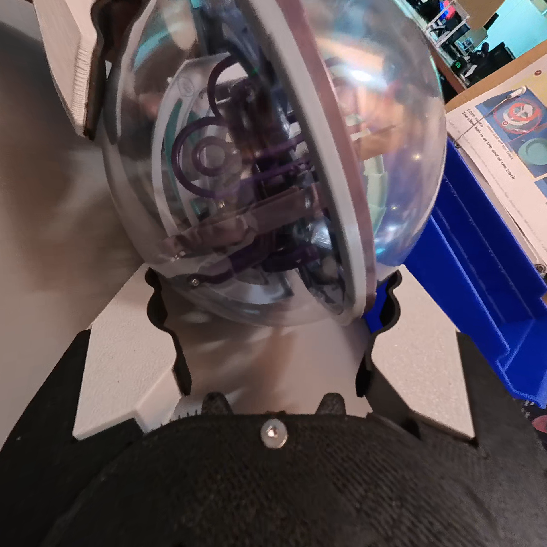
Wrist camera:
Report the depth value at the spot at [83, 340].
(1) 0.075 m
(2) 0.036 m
1

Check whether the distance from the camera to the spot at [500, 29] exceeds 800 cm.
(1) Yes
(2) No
2

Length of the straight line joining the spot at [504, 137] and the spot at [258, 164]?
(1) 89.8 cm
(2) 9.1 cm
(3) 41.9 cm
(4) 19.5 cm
3

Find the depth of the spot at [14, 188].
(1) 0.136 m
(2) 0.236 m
1

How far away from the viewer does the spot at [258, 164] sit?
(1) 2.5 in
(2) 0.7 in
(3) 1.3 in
1

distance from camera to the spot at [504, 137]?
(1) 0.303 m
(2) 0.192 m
1

